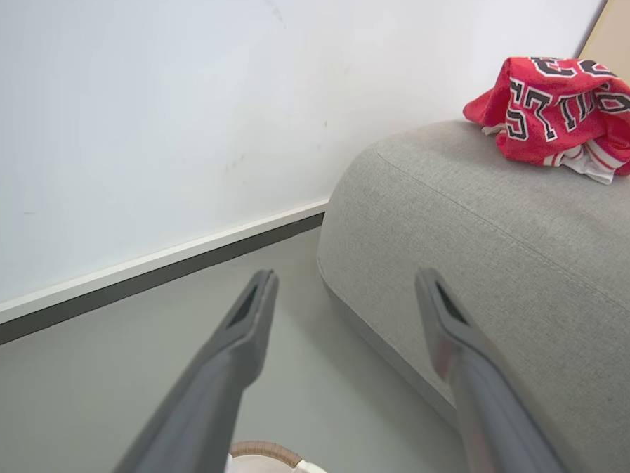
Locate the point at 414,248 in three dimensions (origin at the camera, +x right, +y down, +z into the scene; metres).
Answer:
(0.116, 0.014, 0.392)

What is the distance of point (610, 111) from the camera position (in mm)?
338

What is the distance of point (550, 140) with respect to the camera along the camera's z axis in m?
0.35

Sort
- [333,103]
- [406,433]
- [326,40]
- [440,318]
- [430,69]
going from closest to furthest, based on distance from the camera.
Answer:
[440,318] → [406,433] → [326,40] → [333,103] → [430,69]

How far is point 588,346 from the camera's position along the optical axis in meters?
0.28

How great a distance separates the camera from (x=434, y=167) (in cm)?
40.6

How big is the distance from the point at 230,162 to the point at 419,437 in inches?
20.67

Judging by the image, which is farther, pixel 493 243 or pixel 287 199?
pixel 287 199

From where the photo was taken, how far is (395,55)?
697 millimetres

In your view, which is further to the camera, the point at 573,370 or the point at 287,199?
the point at 287,199

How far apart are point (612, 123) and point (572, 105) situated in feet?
0.16

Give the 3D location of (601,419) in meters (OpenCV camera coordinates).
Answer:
(0.257, 0.165, 0.275)

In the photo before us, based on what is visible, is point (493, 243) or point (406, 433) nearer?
point (493, 243)

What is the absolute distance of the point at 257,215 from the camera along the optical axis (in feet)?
2.31

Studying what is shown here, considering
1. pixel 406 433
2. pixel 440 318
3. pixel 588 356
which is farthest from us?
pixel 406 433

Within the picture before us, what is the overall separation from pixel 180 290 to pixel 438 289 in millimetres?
615

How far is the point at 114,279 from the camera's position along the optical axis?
1.854 ft

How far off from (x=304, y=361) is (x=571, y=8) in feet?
4.45

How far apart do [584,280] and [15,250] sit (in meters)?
0.66

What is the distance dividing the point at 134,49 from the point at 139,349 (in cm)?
41.5

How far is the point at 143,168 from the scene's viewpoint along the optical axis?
1.677ft

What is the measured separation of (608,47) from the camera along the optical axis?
1.11 metres

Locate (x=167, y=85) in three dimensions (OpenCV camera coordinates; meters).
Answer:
(-0.194, -0.199, 0.471)
